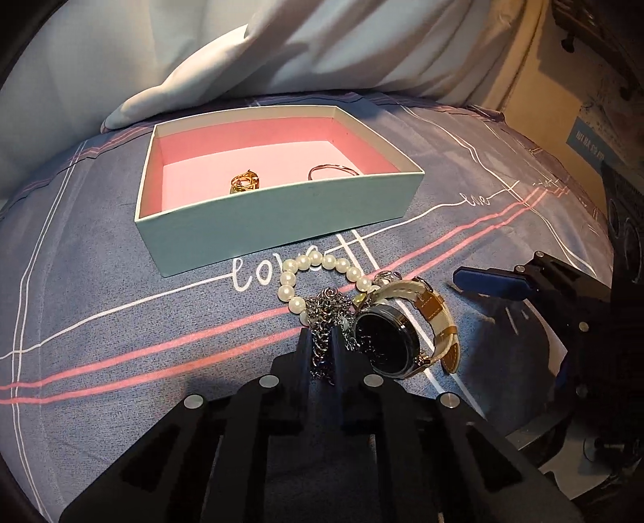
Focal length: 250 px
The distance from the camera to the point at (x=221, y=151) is 22.1 cm.
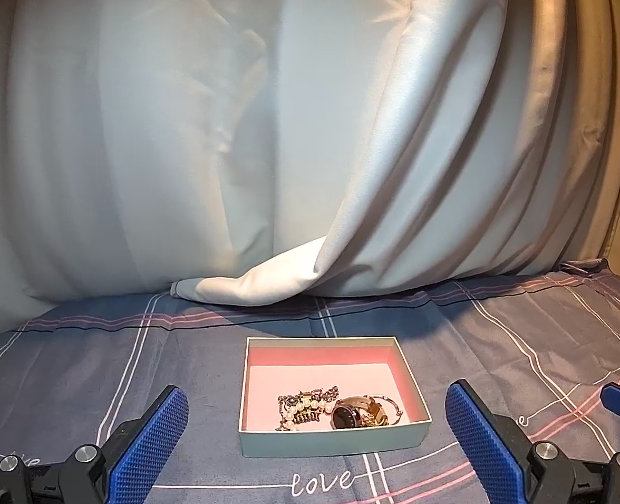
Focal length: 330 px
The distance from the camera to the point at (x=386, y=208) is 42.7 cm.
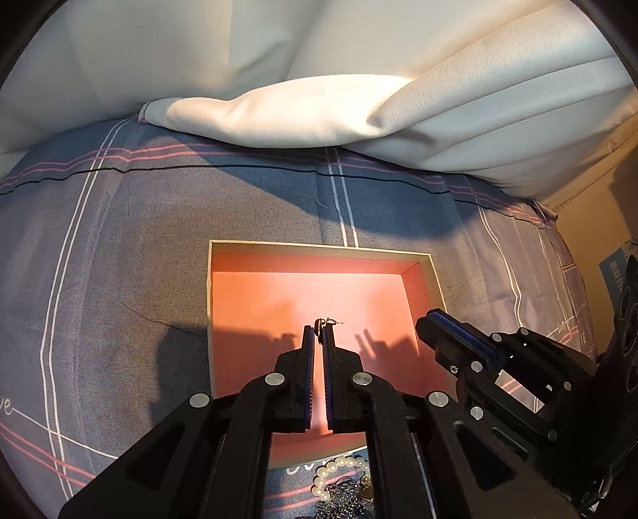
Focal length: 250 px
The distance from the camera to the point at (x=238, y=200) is 22.6 cm.
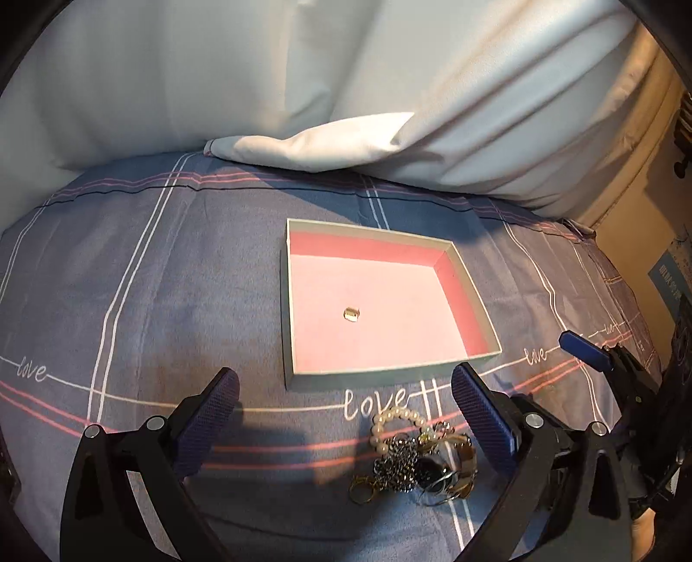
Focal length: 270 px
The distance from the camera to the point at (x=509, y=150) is 30.6 cm.
